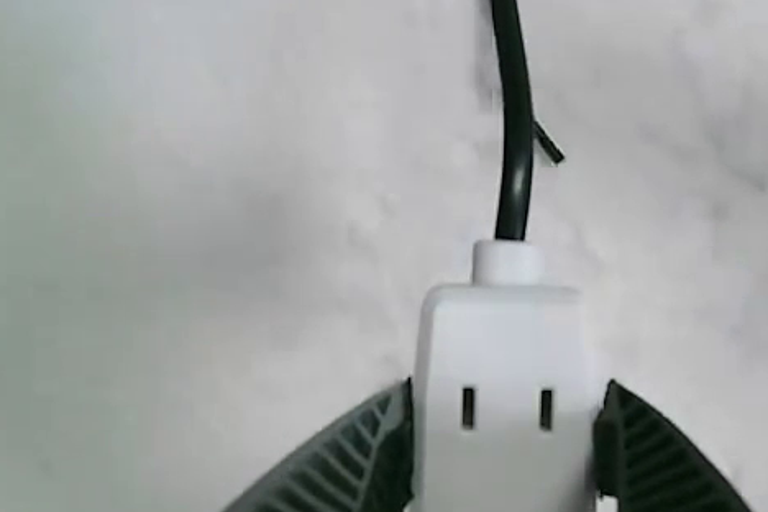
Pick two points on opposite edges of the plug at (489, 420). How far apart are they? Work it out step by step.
Actual size ~ 2.9 cm
Edges: (414, 418), (591, 423)
Size in the image = sqrt((591 - 414)**2 + (423 - 418)**2) = 177 px
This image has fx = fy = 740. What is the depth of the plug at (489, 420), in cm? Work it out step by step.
Distance = focal length * actual size / size in the image = 740 * 2.9 / 177 = 12.1 cm
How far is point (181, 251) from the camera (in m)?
0.248
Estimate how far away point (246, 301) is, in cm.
24.9
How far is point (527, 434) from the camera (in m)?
0.120
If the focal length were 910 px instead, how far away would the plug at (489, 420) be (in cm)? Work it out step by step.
Distance = focal length * actual size / size in the image = 910 * 2.9 / 177 = 14.9 cm
